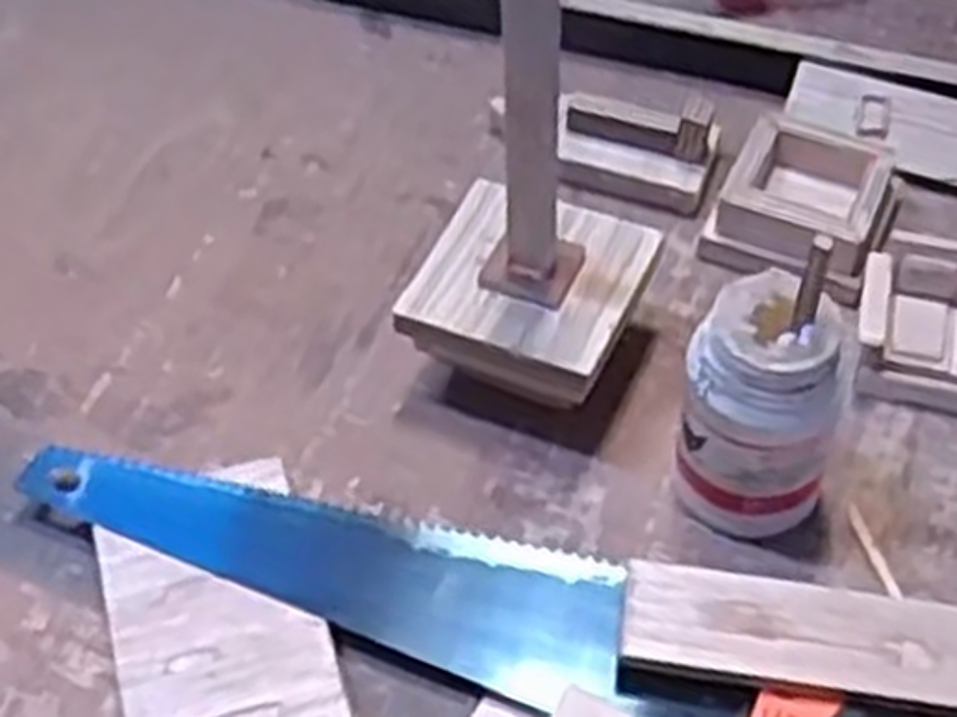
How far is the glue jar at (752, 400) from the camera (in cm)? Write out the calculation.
Endpoints: (810, 254), (778, 541)
True size ~ 14.7 cm
Size in pixels = sqrt((810 - 778)**2 + (541 - 254)**2) = 289 px
Focal length ~ 1450 px
Distance from the camera = focal length * true size / size in pixels = 1450 * 14.7 / 289 = 73.8 cm
